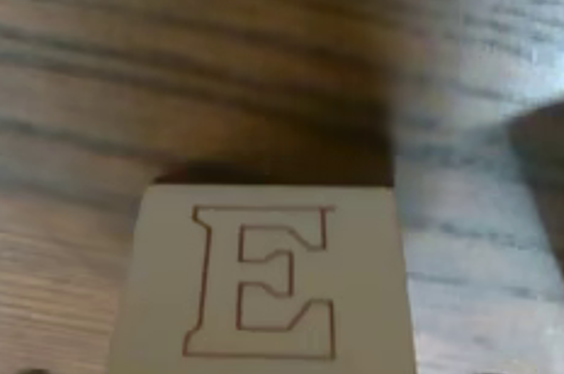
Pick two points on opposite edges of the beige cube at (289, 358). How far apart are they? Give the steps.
Actual size ≈ 2.9 cm
Opposite edges: (111, 356), (414, 361)
Size in the image = √((414 - 111)² + (361 - 356)²) = 303 px
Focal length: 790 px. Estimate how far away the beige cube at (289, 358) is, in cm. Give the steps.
Depth = focal length · actual size / size in the image = 790 · 2.9 / 303 = 7.6 cm
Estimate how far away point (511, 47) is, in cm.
8.2
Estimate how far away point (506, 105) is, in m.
0.087
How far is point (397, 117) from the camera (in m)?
0.089
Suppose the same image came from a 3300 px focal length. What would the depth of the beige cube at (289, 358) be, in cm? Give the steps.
Depth = focal length · actual size / size in the image = 3300 · 2.9 / 303 = 31.6 cm
